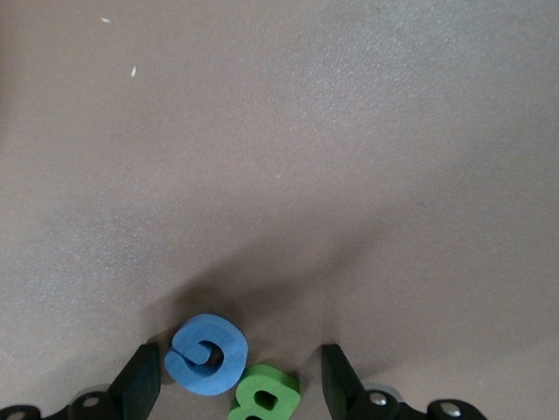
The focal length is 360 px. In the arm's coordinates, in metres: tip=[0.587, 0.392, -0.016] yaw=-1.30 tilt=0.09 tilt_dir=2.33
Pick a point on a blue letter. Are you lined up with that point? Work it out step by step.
Blue letter: at (206, 354)
Going straight down, the gripper lands at: (239, 356)
Gap right in the picture ≈ -0.011 m
Gap up in the picture ≈ 0.010 m
Picture right, in the arm's axes = (cos(yaw), sin(yaw)) = (cos(-1.30), sin(-1.30)) = (0.267, -0.964)
Picture up, in the arm's axes = (-sin(yaw), cos(yaw)) = (0.964, 0.267)
Move = gap right × picture right + gap up × picture up = -0.011 × (0.267, -0.964) + 0.010 × (0.964, 0.267) = (0.007, 0.013) m
New position = tip + move = (0.587, 0.392) + (0.007, 0.013) = (0.594, 0.405) m
Distance to move = √(0.007² + 0.013²) = 0.015 m
Lined up (within 0.02 m)? 0.015 < 0.02, so yes
